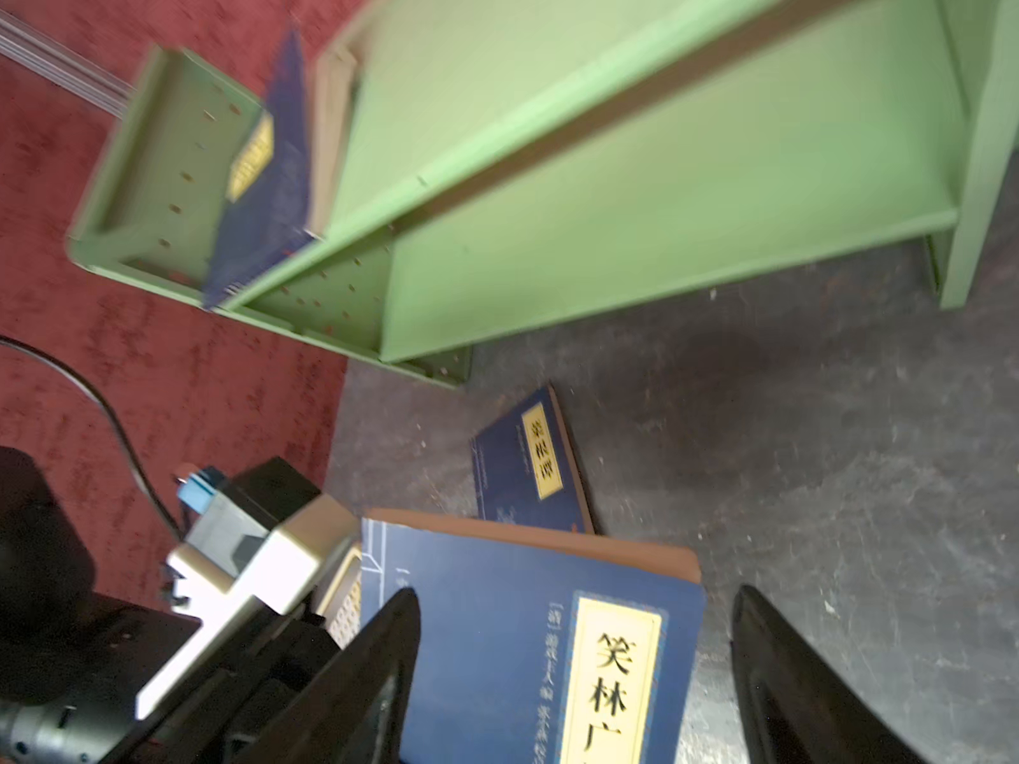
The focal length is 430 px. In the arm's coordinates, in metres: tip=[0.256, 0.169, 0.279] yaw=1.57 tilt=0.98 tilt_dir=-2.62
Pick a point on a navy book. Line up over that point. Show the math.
Navy book: at (527, 475)
Where the gripper would land: (674, 587)
Gap right in the picture ≈ -0.242 m
Gap up in the picture ≈ 0.069 m
Picture right, in the arm's axes = (cos(yaw), sin(yaw)) = (cos(1.57), sin(1.57)) = (0.001, 1.000)
Picture up, in the arm's axes = (-sin(yaw), cos(yaw)) = (-1.000, 0.001)
Move = gap right * picture right + gap up * picture up = -0.242 * (0.001, 1.000) + 0.069 * (-1.000, 0.001) = (-0.069, -0.242) m
New position = tip + move = (0.256, 0.169) + (-0.069, -0.242) = (0.187, -0.073) m
Length of the move = sqrt((-0.069)^2 + (-0.242)^2) = 0.252 m
Lined up before the move (within 0.02 m)? 0.252 >= 0.02, so no
